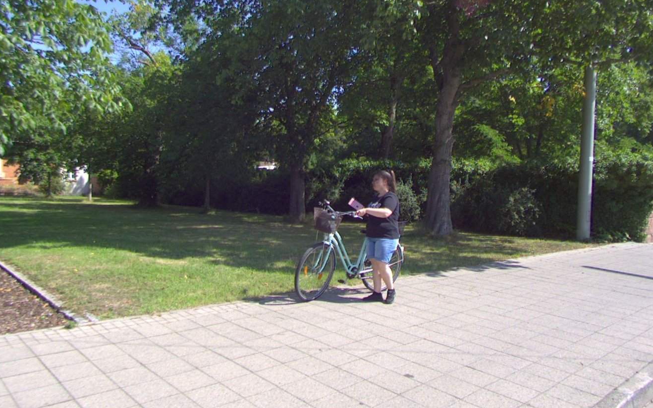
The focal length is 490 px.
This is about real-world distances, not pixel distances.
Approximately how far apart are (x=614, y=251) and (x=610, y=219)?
10.7 feet

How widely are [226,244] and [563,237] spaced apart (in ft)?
33.2

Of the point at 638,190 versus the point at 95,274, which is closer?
the point at 95,274

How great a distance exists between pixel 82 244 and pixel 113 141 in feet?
44.4

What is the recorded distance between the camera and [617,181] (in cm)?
1469

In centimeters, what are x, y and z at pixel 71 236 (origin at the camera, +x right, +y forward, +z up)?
(-568, 1048, -70)

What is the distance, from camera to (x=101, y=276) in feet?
21.0

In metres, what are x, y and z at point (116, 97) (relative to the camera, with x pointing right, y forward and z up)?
(-9.72, 21.89, 4.71)

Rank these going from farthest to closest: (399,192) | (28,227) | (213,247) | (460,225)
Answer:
(399,192) → (460,225) → (28,227) → (213,247)

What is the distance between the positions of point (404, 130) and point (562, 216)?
17.2m

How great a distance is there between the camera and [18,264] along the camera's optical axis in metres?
6.85

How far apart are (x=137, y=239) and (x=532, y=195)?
1218cm

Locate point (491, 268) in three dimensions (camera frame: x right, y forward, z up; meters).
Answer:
(2.82, 8.78, -1.08)

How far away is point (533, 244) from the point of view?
13.0m

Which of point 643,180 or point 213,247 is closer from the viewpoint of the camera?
point 213,247

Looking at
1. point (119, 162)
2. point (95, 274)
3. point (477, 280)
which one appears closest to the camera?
point (95, 274)

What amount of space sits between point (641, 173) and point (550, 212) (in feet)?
8.71

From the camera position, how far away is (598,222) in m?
15.6

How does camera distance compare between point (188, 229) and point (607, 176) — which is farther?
point (607, 176)

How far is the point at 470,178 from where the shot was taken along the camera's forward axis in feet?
55.7

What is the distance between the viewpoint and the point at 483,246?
485 inches

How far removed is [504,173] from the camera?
1761 cm

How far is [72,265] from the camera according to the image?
6977 millimetres
